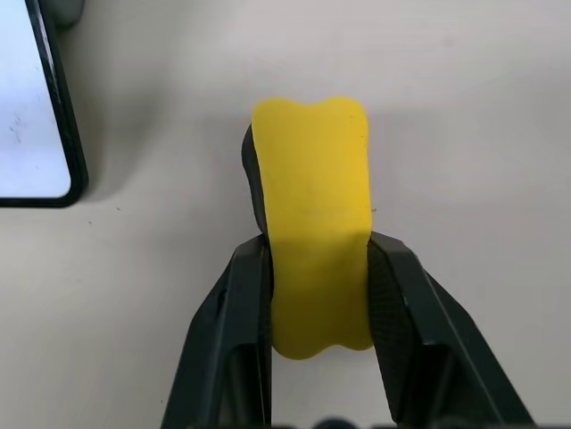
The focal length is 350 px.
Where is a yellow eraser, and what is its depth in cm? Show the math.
Pixel: (310, 147)
Edges: (268, 229), (371, 224)
Span in pixels = √((371 - 268)² + (229 - 224)²) = 103 px
Physical span ≈ 2.6 cm
Depth = focal length × physical span / span in pixels = 350 × 2.6 / 103 = 8.8 cm
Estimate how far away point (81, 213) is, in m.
0.14
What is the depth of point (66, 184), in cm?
13.4
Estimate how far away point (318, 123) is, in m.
0.09
